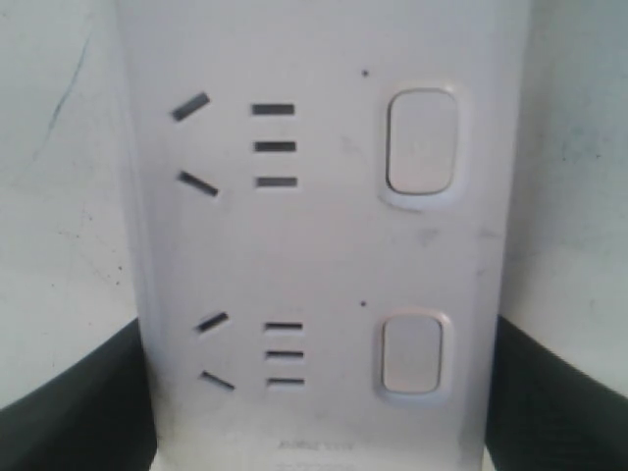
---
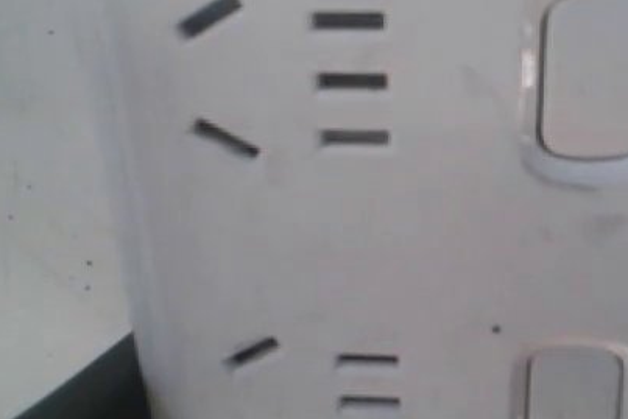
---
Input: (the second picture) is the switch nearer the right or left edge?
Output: right
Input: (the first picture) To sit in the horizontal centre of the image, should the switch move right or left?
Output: left
